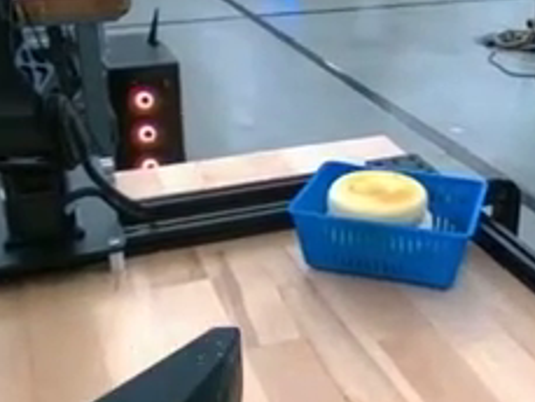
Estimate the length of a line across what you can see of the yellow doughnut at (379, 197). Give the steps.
True size ≈ 8.0 cm
Edges: (331, 192), (426, 200)
Size in pixels = √((426 − 331)² + (200 − 192)²) = 95 px
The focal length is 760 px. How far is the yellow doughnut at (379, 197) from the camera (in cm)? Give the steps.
Distance = focal length × true size ÷ size in pixels = 760 × 8.0 ÷ 95 = 64.0 cm
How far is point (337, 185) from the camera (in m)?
0.645
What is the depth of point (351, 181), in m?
0.644
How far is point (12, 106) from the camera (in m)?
0.558
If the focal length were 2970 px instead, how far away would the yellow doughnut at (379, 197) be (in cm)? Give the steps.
Distance = focal length × true size ÷ size in pixels = 2970 × 8.0 ÷ 95 = 250.1 cm
